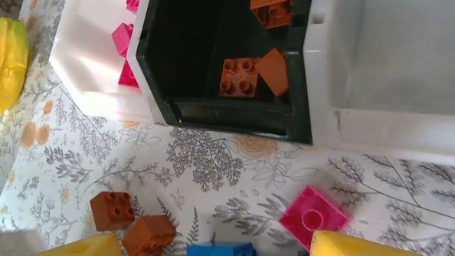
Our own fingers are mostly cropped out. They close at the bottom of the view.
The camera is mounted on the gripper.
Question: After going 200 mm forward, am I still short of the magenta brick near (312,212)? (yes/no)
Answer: No.

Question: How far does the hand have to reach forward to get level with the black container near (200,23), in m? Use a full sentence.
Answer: The axial distance from the jaws to the black container near (200,23) is 0.199 m.

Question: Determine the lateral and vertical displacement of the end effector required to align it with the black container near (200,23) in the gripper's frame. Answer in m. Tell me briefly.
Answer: Move the gripper 0.010 m left and 0.050 m up.

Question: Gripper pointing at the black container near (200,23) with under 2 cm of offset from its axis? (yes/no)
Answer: No.

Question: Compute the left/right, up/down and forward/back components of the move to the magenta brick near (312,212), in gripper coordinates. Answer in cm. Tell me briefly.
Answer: Go 6.2 cm right, 5.1 cm down and 7.7 cm forward.

